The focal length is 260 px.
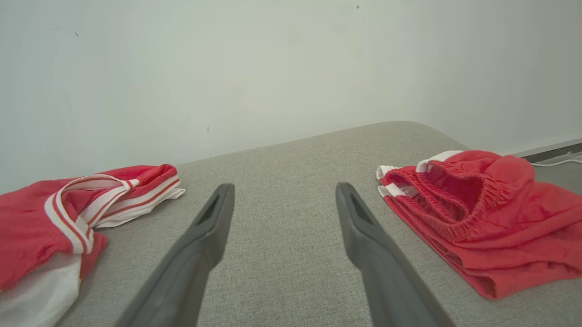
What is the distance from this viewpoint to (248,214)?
0.28 metres

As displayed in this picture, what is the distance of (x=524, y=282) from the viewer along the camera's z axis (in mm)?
179

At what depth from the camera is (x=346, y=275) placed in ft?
0.69

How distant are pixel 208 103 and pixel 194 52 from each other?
0.340ft

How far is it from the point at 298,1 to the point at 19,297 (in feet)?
1.85

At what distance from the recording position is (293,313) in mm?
192

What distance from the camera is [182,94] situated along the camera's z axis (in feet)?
1.76

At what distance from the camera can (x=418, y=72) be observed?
589 mm

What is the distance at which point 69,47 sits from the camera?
465mm

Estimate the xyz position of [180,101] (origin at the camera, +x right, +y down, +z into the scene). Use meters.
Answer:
(-0.234, -0.132, 0.542)

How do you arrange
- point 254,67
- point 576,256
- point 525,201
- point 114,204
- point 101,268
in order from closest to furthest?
point 576,256
point 525,201
point 101,268
point 114,204
point 254,67

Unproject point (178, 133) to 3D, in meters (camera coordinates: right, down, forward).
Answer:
(-0.253, -0.068, 0.574)

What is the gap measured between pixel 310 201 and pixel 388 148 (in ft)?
0.54

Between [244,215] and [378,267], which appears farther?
[244,215]

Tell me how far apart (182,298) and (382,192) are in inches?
10.12

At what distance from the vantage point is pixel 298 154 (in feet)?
1.30

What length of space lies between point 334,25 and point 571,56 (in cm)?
66.0

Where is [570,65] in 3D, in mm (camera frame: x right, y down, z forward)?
(747, -262, 636)

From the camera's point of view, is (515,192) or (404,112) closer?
(515,192)

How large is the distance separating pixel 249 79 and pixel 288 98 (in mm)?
93

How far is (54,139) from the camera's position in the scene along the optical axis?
21.19 inches

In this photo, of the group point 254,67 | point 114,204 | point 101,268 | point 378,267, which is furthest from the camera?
point 254,67
